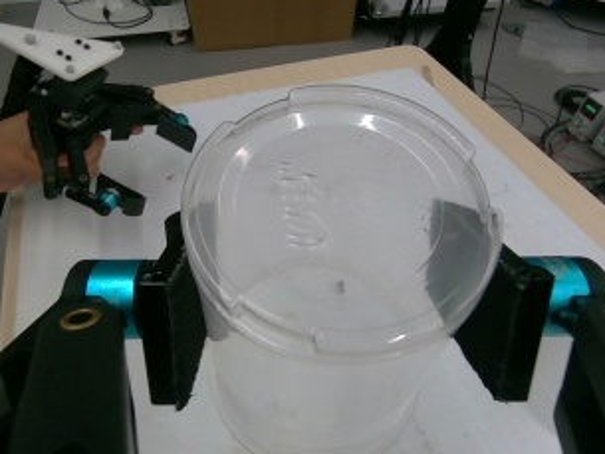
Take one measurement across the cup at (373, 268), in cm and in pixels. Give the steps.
True size ≈ 5.4 cm
Edge pixels: (193, 268), (494, 268)
Size in the image = 494 - 193 = 301 px
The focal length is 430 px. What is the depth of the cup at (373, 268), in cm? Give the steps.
Distance from the camera = focal length · true size / size in the image = 430 · 5.4 / 301 = 7.7 cm
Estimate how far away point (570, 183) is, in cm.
48.1
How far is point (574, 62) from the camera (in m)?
1.953
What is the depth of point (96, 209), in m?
0.322
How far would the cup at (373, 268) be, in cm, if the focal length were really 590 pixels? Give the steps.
Distance from the camera = focal length · true size / size in the image = 590 · 5.4 / 301 = 10.6 cm
